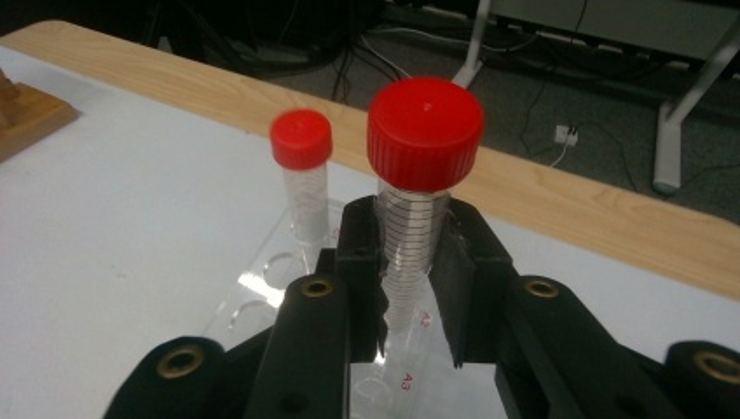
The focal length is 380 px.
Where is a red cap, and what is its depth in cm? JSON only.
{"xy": [424, 117], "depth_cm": 5.7}
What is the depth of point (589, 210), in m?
0.30
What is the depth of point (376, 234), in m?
0.08
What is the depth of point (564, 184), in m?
0.32
